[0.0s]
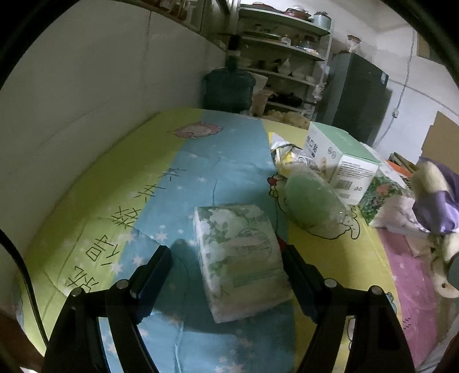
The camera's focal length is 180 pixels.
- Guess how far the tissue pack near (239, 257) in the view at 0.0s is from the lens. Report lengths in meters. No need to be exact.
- 0.09 metres
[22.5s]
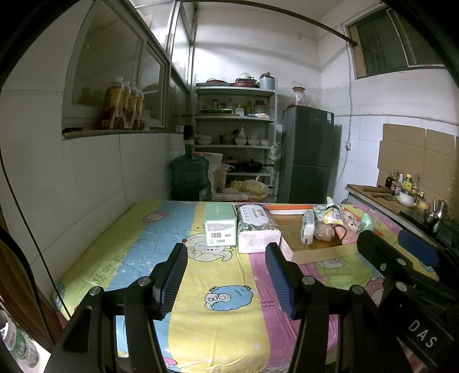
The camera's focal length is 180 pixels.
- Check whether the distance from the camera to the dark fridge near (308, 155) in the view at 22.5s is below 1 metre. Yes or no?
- No
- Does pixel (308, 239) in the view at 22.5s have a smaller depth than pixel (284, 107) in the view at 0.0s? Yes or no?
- Yes
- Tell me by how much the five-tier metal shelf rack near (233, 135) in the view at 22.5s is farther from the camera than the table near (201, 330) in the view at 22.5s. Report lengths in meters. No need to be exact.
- 2.04 metres
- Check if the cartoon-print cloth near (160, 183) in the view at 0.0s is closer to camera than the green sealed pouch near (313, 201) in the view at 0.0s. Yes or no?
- No
